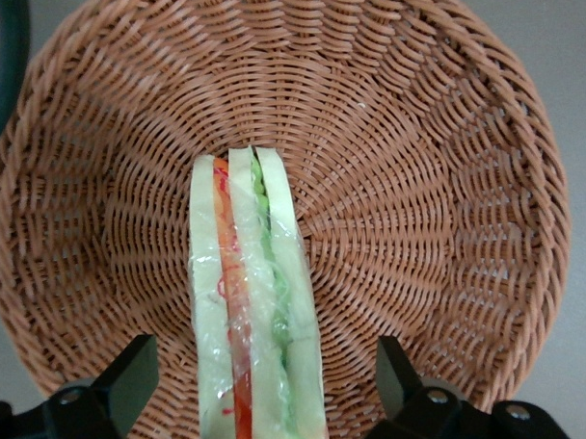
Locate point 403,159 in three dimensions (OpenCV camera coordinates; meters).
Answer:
(0.065, -0.035, 0.219)

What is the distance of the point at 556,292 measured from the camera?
181mm

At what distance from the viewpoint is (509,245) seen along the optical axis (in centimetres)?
19.5

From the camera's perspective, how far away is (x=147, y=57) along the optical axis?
203 millimetres

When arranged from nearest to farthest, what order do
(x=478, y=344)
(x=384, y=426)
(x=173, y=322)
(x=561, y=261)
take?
(x=384, y=426) < (x=561, y=261) < (x=478, y=344) < (x=173, y=322)

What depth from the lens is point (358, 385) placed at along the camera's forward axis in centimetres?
23.9

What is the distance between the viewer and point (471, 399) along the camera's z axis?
194 millimetres

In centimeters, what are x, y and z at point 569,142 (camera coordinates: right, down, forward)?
(17.2, -4.8, 22.9)

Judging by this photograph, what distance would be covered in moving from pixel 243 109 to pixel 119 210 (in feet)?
0.322

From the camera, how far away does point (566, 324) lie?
0.798 ft

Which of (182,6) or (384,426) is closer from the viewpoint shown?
(384,426)

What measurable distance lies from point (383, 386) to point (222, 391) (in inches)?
2.32

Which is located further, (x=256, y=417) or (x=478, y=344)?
(x=478, y=344)

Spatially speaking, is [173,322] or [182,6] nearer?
[182,6]

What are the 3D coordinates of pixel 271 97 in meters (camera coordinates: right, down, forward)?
(-0.013, -0.071, 0.219)

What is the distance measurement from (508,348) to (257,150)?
166 mm

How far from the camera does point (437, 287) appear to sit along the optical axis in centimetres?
22.7

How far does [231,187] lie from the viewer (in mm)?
178

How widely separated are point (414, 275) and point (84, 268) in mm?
201

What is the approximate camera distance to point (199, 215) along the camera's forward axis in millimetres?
170

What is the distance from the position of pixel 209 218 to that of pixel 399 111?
0.127 m

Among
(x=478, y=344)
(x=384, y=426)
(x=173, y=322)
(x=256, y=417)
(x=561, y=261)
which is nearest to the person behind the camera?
(x=384, y=426)

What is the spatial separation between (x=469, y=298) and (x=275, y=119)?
0.502ft
